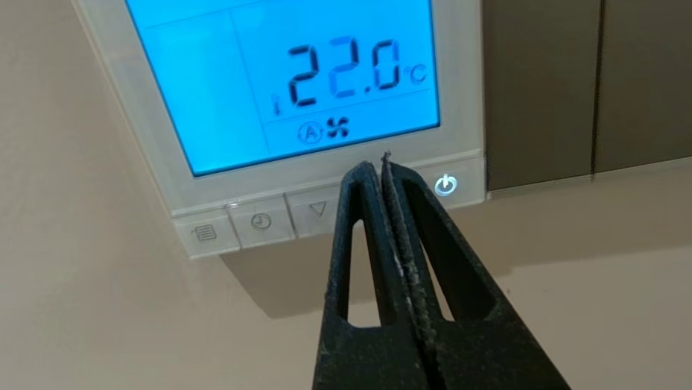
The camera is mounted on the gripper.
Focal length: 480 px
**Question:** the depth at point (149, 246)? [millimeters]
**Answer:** about 151 mm

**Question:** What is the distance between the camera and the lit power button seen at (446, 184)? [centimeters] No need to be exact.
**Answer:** about 13 cm

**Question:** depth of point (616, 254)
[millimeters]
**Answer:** about 170 mm

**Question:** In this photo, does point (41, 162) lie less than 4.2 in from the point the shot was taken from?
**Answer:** no

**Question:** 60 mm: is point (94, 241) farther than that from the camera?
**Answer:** yes

